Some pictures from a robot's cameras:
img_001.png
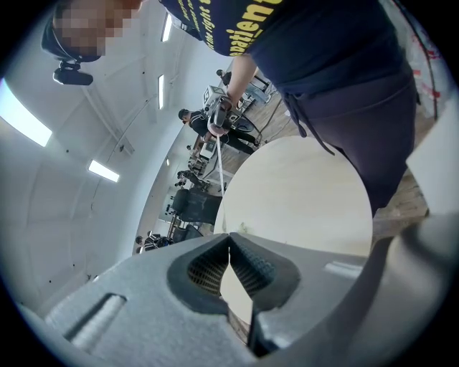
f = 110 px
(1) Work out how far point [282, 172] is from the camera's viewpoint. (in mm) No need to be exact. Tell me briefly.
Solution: Along the camera's viewing axis, point [282, 172] is 469 millimeters out.
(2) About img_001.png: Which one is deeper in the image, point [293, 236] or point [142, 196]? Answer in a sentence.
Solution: Depth comparison of point [142, 196] and point [293, 236]: the farther is point [142, 196].
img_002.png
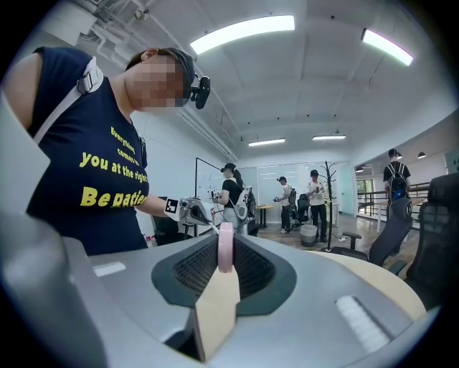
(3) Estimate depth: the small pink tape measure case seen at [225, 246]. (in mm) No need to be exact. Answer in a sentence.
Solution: The depth of the small pink tape measure case seen at [225, 246] is 96 millimeters.
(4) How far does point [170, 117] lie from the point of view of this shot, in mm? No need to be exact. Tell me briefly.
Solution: In camera coordinates, point [170, 117] has a depth of 2065 millimeters.
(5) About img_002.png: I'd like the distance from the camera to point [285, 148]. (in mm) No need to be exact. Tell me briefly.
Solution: From the lens, point [285, 148] is about 4246 millimeters away.
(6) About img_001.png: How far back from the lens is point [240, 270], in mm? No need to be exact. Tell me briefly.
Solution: Along the camera's viewing axis, point [240, 270] is 85 millimeters out.
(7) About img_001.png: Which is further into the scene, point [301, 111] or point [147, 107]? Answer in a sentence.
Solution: Between point [301, 111] and point [147, 107], the object deeper in the scene is point [147, 107].
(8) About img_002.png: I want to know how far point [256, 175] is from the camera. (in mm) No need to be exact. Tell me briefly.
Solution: By my estimate, point [256, 175] is 4522 millimeters from the camera.
